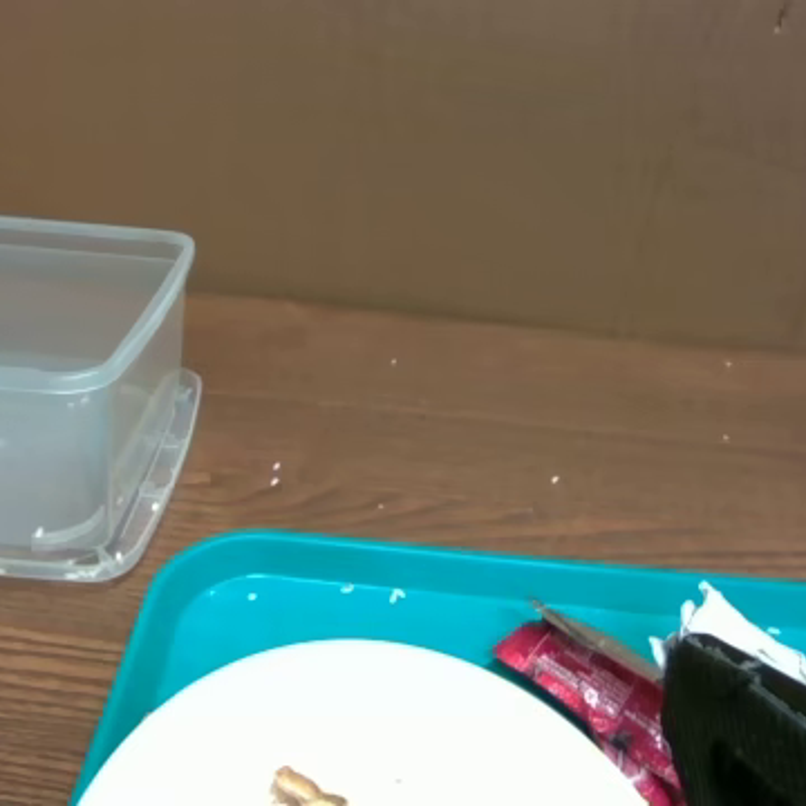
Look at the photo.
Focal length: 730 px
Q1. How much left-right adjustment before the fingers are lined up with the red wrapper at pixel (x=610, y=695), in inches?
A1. 4.3 to the right

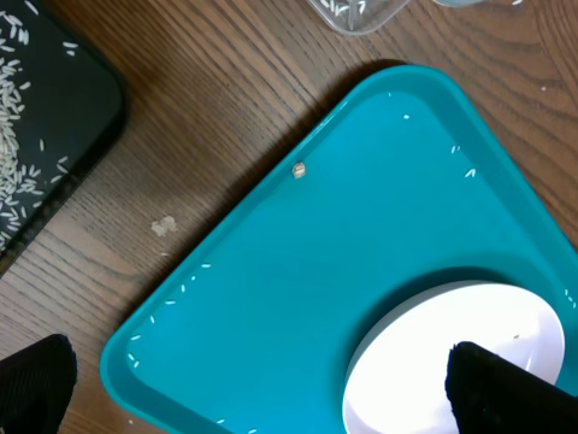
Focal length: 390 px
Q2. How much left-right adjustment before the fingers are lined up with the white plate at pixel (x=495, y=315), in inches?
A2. 7.4 to the right

